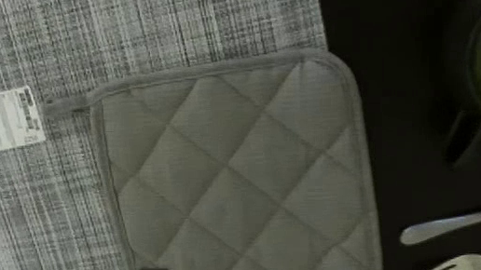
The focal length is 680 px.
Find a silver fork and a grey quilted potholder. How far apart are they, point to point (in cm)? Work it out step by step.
Silver fork: at (468, 266), depth ~ 52.9 cm
Grey quilted potholder: at (228, 138), depth ~ 52.5 cm
Difference in the image plane ~ 21.0 cm
Depth difference = 52.9 - 52.5 = 0.4 cm
Total distance = sqrt(difference in the image plane**2 + depth difference**2) = sqrt(21.0**2 + 0.4**2) = 21.0 cm
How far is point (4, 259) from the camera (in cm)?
58.8
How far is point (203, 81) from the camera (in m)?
0.512
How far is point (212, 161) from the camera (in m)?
0.533
